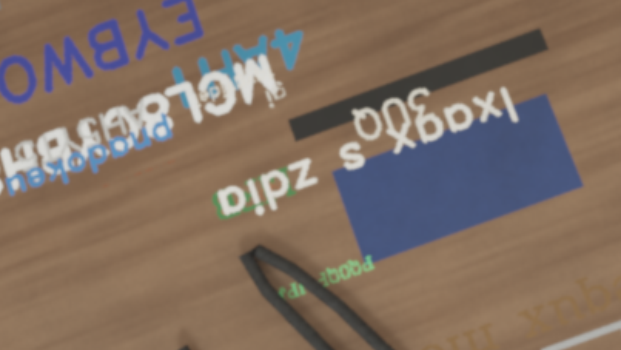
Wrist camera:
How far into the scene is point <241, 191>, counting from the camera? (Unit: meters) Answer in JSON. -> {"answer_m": 0.203}
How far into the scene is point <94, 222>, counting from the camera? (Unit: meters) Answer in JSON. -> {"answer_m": 0.207}
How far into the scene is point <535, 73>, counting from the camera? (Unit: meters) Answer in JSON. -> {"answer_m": 0.198}
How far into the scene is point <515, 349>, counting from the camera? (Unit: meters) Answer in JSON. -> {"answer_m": 0.188}
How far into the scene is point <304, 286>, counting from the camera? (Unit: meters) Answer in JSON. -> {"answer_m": 0.194}
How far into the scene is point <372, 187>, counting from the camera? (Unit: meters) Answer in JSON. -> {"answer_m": 0.199}
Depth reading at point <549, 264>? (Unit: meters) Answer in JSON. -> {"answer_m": 0.190}
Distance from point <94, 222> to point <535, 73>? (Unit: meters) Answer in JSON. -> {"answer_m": 0.125}
